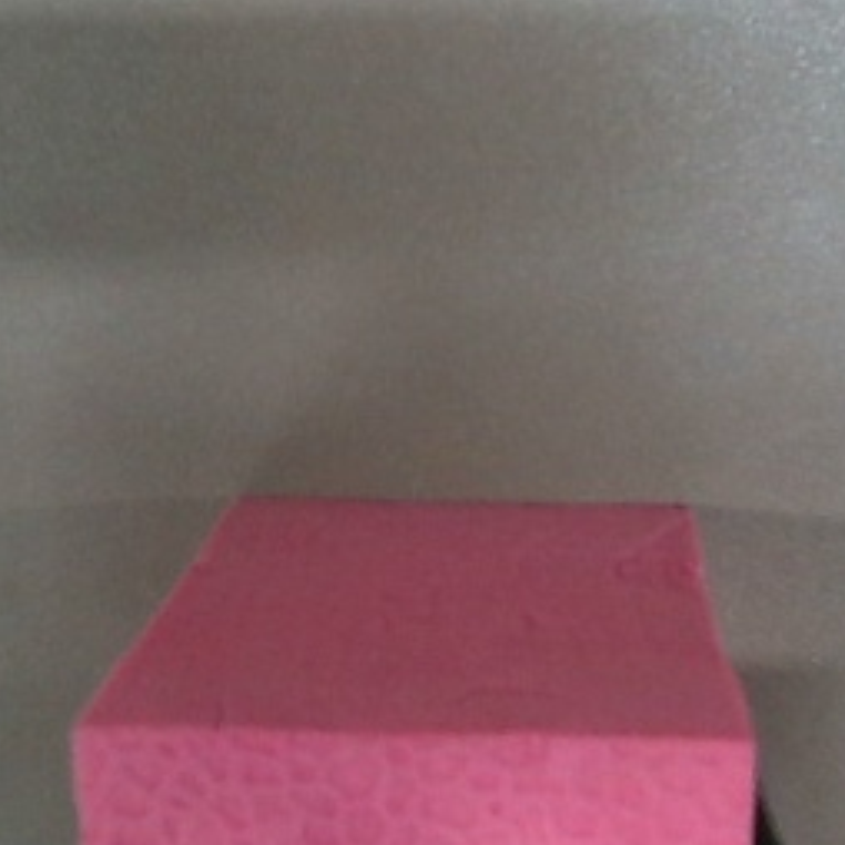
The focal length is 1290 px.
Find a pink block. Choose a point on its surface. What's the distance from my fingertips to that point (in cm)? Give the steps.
Where the fingertips would meet: at (442, 823), depth ≈ 16.4 cm
Pink block: at (420, 763), depth ≈ 11.1 cm
Forward = object depth - fingertip depth = 11.1 - 16.4 = -5.3 cm
Right of the fingertips ≈ 0.2 cm
Down from the fingertips ≈ -2.5 cm
Total distance = sqrt(forward^2 + right^2 + down^2) = sqrt((-5.3)^2 + 0.2^2 + (-2.5)^2) = 5.9 cm
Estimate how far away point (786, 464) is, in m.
0.16
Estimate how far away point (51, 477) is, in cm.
16.3
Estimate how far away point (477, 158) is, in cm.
15.4
